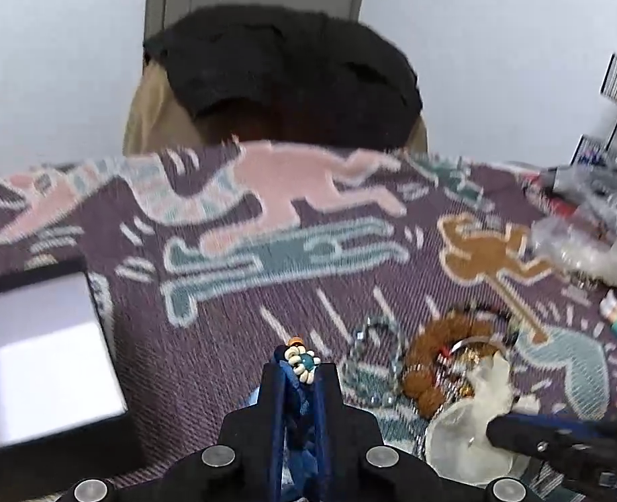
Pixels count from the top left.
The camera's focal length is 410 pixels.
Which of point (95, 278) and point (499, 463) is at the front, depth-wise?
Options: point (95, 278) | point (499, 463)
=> point (499, 463)
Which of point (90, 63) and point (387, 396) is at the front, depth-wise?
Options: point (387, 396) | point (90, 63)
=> point (387, 396)
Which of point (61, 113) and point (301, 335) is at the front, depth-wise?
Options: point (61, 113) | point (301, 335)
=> point (301, 335)
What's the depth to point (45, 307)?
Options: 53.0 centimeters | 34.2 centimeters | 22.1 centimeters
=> 22.1 centimeters
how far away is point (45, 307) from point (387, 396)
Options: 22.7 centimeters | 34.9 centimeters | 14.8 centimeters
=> 22.7 centimeters
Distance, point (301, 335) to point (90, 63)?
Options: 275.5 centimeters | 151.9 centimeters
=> 151.9 centimeters
